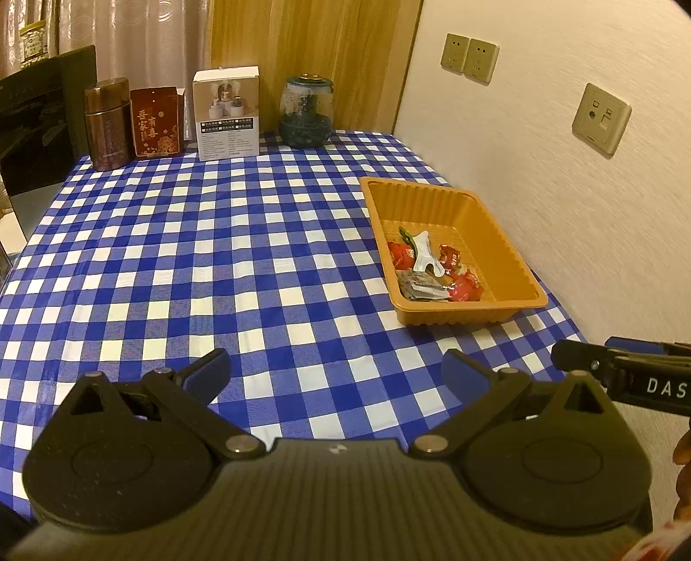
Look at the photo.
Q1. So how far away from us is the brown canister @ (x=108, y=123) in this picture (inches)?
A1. 19.3

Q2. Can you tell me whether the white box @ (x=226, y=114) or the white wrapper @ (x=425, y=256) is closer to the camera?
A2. white wrapper

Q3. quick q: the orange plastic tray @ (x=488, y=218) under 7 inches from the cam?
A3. Nope.

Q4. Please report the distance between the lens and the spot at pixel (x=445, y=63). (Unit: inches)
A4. 23.3

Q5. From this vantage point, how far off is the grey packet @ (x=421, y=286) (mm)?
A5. 319

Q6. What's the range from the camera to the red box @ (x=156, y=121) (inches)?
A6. 21.4

